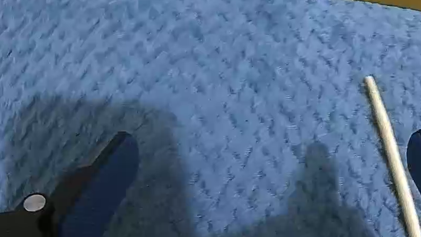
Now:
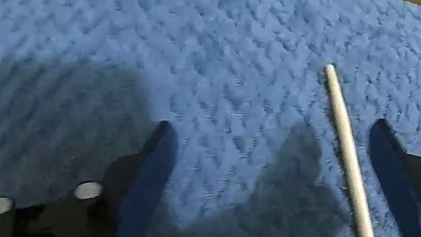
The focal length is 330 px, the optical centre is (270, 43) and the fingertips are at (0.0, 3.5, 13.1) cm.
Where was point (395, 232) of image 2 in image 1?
out of view
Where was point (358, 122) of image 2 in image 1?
[398, 125]
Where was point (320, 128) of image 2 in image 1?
[365, 132]
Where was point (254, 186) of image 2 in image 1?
[312, 186]
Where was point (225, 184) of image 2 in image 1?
[287, 186]
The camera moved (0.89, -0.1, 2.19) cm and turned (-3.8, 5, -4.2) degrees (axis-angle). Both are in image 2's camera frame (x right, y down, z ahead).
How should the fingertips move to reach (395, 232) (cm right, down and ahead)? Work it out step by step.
Same point in image 1: out of view, so can't triangulate
Depth ≈ 13.0 cm
Right of the camera ≈ 5.9 cm
Down from the camera ≈ 9.0 cm
From the fingertips = (right, down, depth) - fingertips = (5.9, 9.0, 13.0) - (0.0, 3.5, 13.1) = (5.9, 5.5, -0.1) cm
Between the fingers? no
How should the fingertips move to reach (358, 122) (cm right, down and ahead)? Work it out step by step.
Same point in image 1: (398, 125)
Lens distortion: too large to triangulate
Depth ≈ 16.2 cm
Right of the camera ≈ 4.5 cm
Down from the camera ≈ 4.1 cm
From the fingertips = (right, down, depth) - fingertips = (4.5, 4.1, 16.2) - (0.0, 3.5, 13.1) = (4.5, 0.6, 3.1) cm
Between the fingers? no
